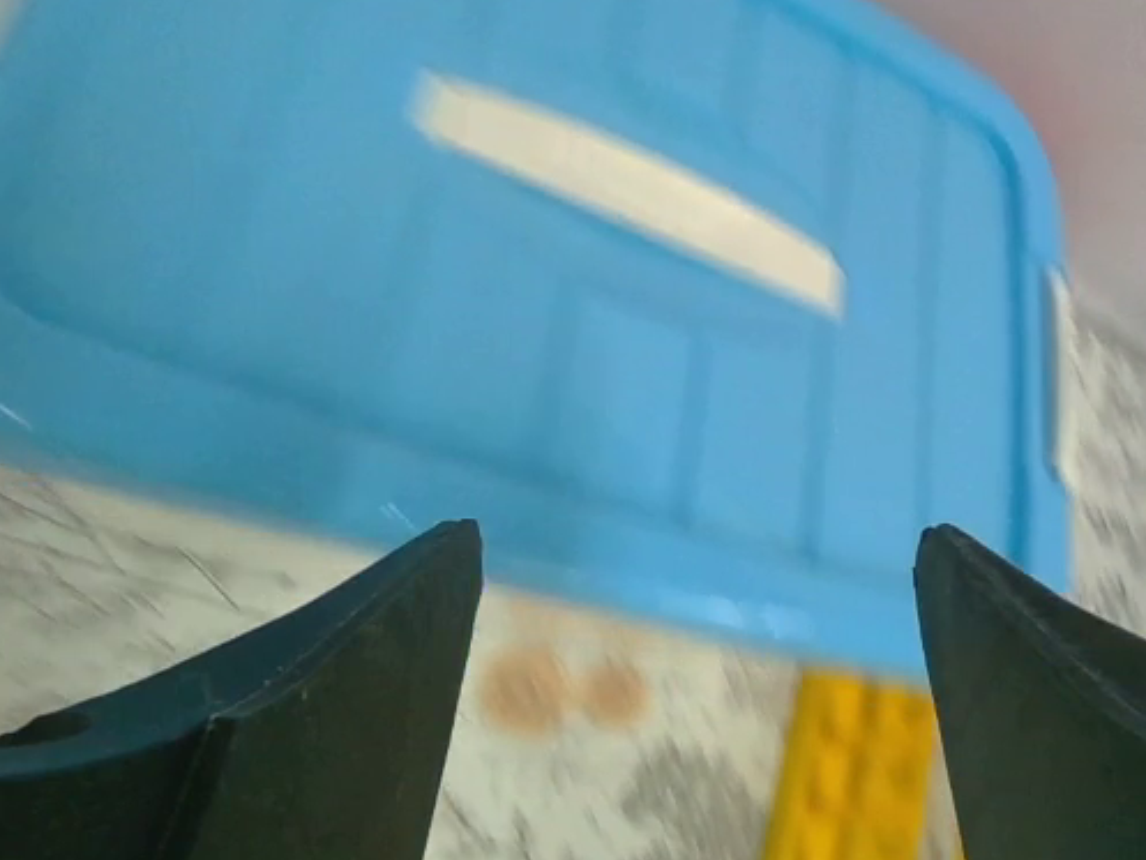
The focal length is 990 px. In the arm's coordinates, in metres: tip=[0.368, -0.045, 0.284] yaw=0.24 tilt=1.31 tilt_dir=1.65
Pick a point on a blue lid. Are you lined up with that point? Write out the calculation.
Blue lid: at (245, 287)
Going straight down, the gripper lands at: (497, 635)
Error right in the picture ≈ -0.065 m
Error up in the picture ≈ 0.068 m
Picture right, in the arm's axes = (cos(yaw), sin(yaw)) = (cos(0.24), sin(0.24)) = (0.971, 0.238)
Picture up, in the arm's axes = (-sin(yaw), cos(yaw)) = (-0.238, 0.971)
Move = error right × picture right + error up × picture up = -0.065 × (0.971, 0.238) + 0.068 × (-0.238, 0.971) = (-0.079, 0.051) m
New position = tip + move = (0.368, -0.045) + (-0.079, 0.051) = (0.289, 0.006) m
Length of the move = √((-0.079)² + 0.051²) = 0.094 m
Lined up (within 0.02 m)? 0.094 ≥ 0.02, so no
